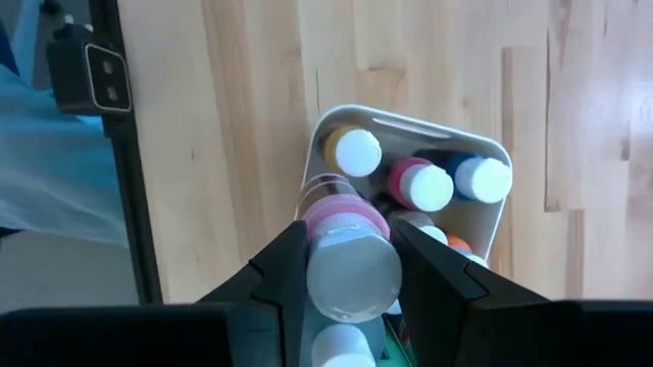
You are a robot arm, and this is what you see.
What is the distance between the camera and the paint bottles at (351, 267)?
88 millimetres
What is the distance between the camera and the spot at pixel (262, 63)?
275 millimetres
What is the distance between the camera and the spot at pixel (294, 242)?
87 millimetres
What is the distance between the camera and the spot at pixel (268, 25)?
272 millimetres
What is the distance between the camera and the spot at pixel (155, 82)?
269 millimetres
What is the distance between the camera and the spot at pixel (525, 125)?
304 millimetres
